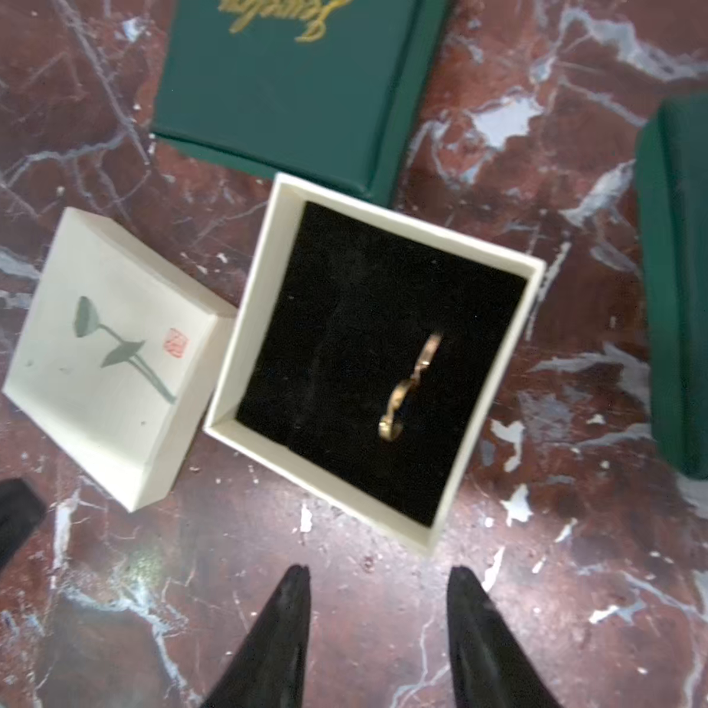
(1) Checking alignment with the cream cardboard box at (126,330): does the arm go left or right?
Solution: left
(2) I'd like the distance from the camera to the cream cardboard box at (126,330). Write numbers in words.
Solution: sixteen centimetres
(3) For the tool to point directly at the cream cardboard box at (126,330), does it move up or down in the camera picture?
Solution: up
